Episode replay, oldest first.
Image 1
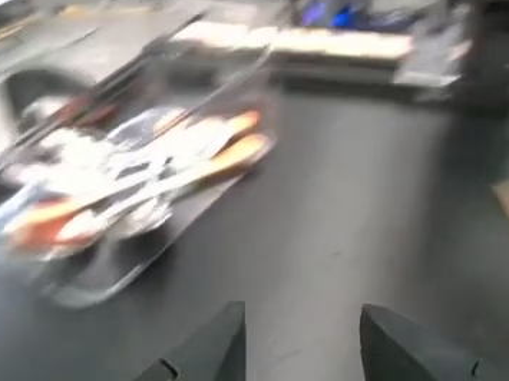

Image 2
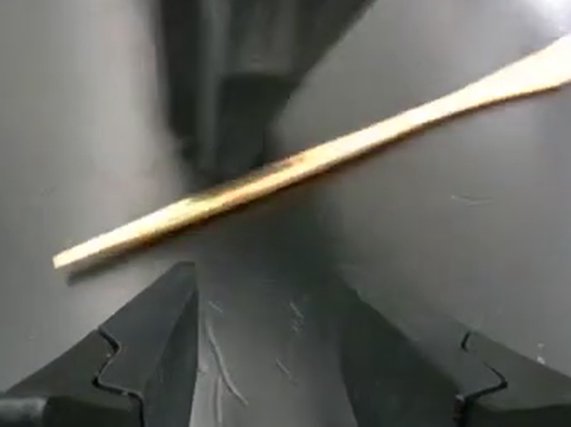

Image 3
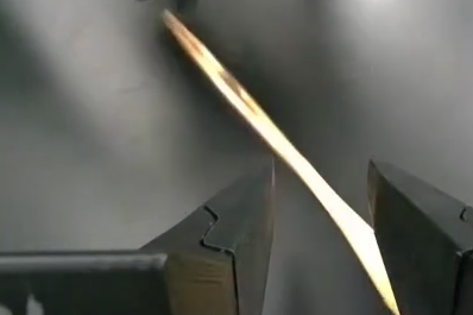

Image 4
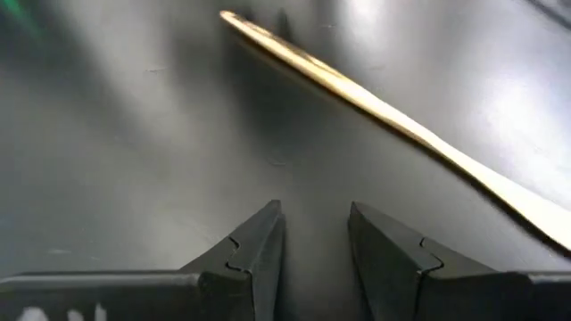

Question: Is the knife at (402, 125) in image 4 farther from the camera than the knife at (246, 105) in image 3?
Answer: no

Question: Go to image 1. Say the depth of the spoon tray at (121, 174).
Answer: approx. 34.9 cm

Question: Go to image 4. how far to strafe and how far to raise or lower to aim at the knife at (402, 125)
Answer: 3.8 cm to the right and 2.9 cm up

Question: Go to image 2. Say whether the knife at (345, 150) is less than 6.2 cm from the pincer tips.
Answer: no

